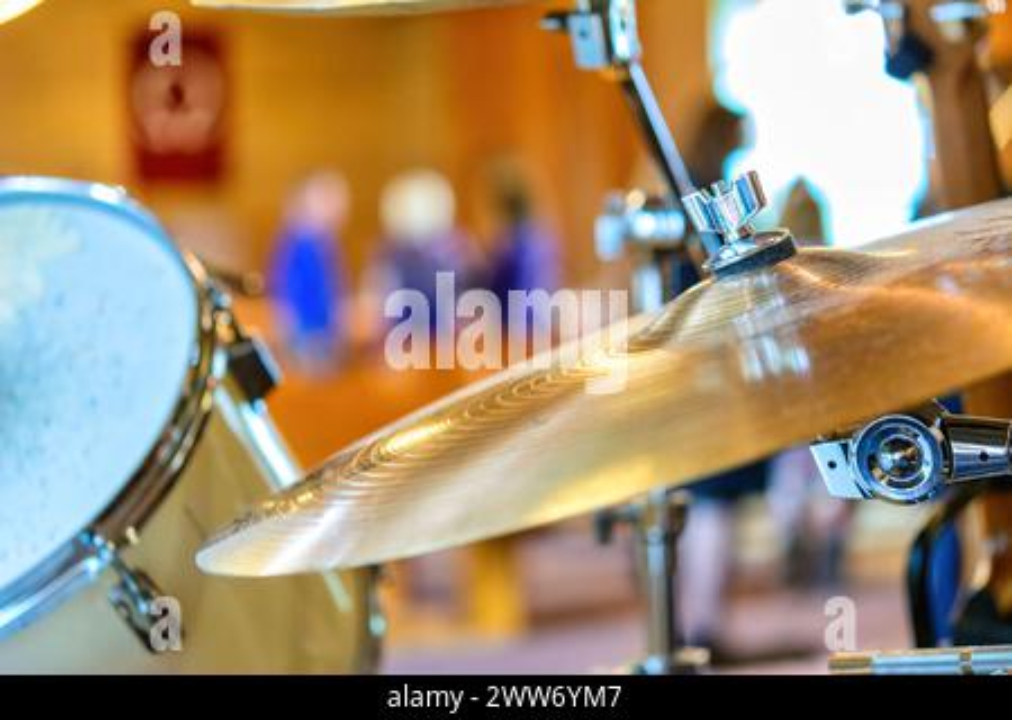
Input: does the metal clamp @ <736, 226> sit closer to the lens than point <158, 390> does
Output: yep
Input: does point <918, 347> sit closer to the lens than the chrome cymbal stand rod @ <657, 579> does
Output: yep
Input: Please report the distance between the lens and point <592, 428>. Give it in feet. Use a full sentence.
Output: Relative to the camera, point <592, 428> sits at a depth of 3.6 feet.
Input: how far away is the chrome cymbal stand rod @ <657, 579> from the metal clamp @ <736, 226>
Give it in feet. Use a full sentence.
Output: Measured point to point, the metal clamp @ <736, 226> and the chrome cymbal stand rod @ <657, 579> are 1.3 feet apart.
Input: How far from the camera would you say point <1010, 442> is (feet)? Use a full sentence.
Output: Along the camera's viewing axis, point <1010, 442> is 4.0 feet out.
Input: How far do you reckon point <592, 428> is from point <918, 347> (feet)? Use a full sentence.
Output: The vector from point <592, 428> to point <918, 347> has a length of 0.5 feet.
